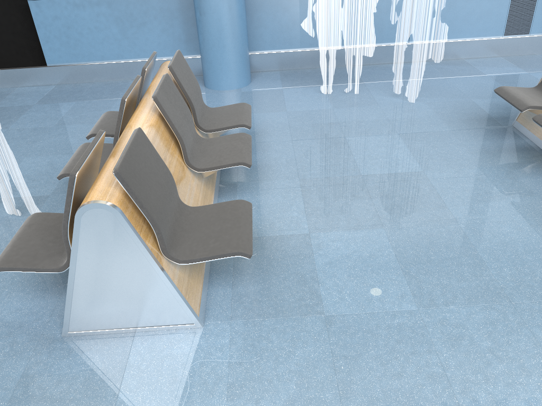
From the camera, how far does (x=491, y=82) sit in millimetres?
5398

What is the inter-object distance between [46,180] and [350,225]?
255 cm

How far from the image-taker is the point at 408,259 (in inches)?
110

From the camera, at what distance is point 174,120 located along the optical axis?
9.82 feet

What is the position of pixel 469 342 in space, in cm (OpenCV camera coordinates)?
(96, 67, 226)

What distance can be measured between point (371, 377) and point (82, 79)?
18.3 feet

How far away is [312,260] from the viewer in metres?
2.85

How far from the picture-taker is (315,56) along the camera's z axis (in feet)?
20.2

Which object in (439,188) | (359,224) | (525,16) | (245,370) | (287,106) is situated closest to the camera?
(245,370)

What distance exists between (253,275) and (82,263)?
38.3 inches

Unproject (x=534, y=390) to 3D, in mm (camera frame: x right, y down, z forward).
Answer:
(1133, 810, 2019)

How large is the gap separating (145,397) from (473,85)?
4.87 meters

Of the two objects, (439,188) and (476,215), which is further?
(439,188)

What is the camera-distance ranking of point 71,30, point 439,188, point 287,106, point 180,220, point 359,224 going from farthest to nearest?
point 71,30
point 287,106
point 439,188
point 359,224
point 180,220

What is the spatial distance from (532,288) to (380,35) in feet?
14.5

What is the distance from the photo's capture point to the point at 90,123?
4.95 meters

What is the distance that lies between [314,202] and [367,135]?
4.17 feet

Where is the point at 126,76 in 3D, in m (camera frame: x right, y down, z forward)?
(-1.91, -1.68, 6.20)

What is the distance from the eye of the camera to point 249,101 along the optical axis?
528cm

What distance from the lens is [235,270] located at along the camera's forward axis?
280cm

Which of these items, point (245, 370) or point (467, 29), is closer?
point (245, 370)

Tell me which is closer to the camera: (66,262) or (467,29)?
(66,262)

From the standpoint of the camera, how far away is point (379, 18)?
597cm
